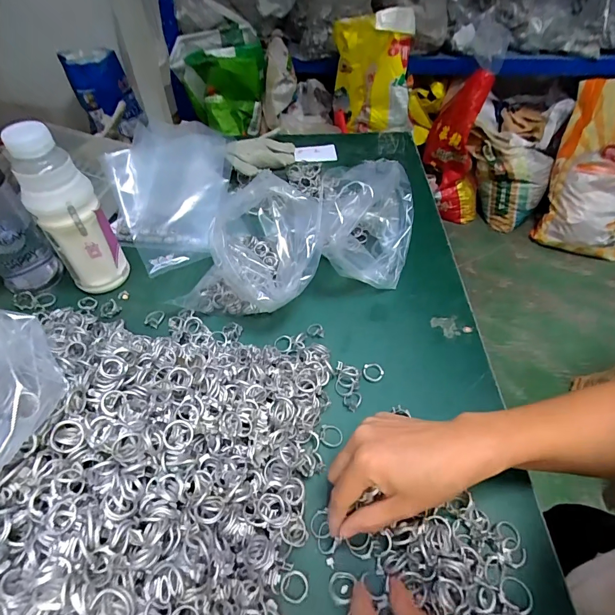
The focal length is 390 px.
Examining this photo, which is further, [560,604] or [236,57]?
[236,57]

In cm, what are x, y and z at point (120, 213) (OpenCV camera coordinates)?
(-26.7, -13.4, 56.4)

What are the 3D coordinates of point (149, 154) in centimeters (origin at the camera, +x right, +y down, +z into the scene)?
(-23.4, -22.7, 58.4)

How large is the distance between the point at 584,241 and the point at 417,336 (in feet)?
4.966

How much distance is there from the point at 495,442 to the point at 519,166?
5.454 feet

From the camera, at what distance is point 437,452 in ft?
0.888

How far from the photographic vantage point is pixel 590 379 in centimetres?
116.6

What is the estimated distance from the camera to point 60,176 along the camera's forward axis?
0.399m

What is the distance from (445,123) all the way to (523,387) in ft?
3.393

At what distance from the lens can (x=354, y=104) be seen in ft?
4.914

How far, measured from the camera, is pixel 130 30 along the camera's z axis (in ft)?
1.800

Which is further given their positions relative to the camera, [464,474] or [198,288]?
[198,288]

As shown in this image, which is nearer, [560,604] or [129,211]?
[560,604]

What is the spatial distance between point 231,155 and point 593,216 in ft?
4.862

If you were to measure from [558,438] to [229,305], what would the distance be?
13.53 inches

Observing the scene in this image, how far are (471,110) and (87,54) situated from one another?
5.147 feet

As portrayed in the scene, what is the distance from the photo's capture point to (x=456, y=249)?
1.692 metres

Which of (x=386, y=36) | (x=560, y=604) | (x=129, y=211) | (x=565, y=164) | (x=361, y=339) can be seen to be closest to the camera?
(x=560, y=604)

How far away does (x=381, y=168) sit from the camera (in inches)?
18.24

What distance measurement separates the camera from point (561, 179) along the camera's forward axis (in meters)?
1.621

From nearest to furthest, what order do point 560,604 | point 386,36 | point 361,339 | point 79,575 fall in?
point 79,575, point 560,604, point 361,339, point 386,36

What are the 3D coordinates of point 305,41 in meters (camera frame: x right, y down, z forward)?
(-0.009, -1.004, 1.490)

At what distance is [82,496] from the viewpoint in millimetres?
273
